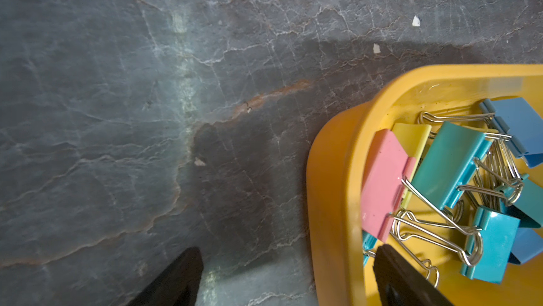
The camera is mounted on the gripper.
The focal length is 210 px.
Q1. Align with the blue binder clip @ (536,144): left or right?
A1. Right.

Q2. if the hand moves 5 cm straight ahead, does it still fall short of the blue binder clip @ (536,144)
Write 1 for yes and 0 for no.
A2. 1

Q3. Operator question: how far should I jog the arm left/right and up/down to center on the shallow yellow-orange plastic storage box @ (517,305), in centimeters?
A3. 17.5 cm to the right, then 9.1 cm down.

